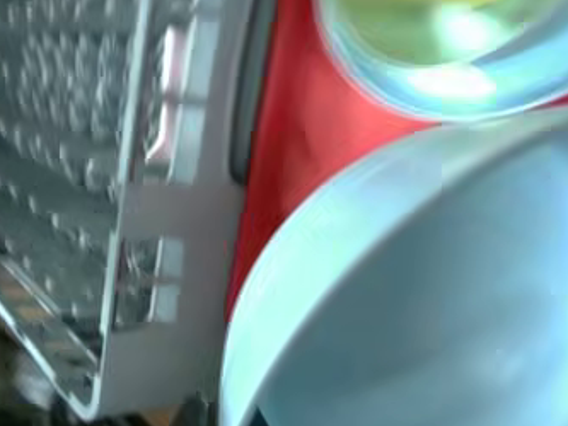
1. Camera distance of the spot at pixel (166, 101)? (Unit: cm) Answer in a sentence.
From where the picture was taken, the spot at pixel (166, 101) is about 33.1 cm away.
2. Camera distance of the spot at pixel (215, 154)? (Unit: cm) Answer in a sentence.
From where the picture was taken, the spot at pixel (215, 154) is about 35.8 cm away.
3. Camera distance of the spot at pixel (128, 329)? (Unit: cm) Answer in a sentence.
From where the picture was taken, the spot at pixel (128, 329) is about 34.7 cm away.
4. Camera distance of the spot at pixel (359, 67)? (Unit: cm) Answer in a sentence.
From where the picture was taken, the spot at pixel (359, 67) is about 29.8 cm away.
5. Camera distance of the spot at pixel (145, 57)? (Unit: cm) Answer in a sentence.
From where the picture was taken, the spot at pixel (145, 57) is about 31.3 cm away.
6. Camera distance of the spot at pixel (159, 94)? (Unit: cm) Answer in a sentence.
From where the picture was taken, the spot at pixel (159, 94) is about 32.7 cm away.
